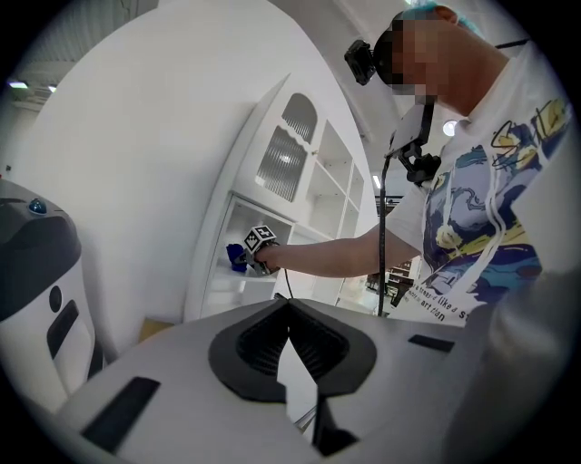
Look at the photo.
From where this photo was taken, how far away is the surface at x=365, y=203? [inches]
approximately 68.5 in
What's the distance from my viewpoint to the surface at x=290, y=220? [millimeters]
approximately 541 mm
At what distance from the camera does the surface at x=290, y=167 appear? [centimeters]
approximately 48.9 cm
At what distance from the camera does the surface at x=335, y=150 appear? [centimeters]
approximately 84.3 cm
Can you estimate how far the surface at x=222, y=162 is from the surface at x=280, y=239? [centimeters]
approximately 40.5 cm
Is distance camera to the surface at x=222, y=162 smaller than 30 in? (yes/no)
yes
